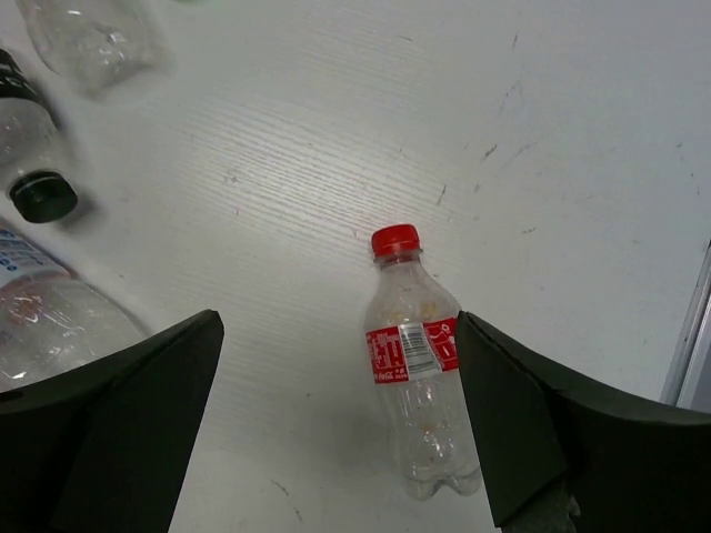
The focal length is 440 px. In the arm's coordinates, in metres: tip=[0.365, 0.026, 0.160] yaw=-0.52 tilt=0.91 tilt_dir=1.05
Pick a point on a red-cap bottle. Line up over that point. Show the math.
Red-cap bottle: at (413, 364)
Where the gripper would land: (345, 303)
Gap right in the image: about 0.038 m
Gap up in the image: about -0.031 m
Image right, in the arm's axes = (cos(yaw), sin(yaw)) = (cos(-0.52), sin(-0.52)) = (0.868, -0.497)
Image up, in the arm's axes = (-sin(yaw), cos(yaw)) = (0.497, 0.868)
Move = gap right * image right + gap up * image up = 0.038 * (0.868, -0.497) + (-0.031) * (0.497, 0.868) = (0.018, -0.046) m
Goal = tip + move = (0.365, 0.026) + (0.018, -0.046) = (0.383, -0.020) m
Length of the move = sqrt(0.018^2 + (-0.046)^2) = 0.049 m
Already lined up (within 0.02 m)? 0.049 >= 0.02, so no
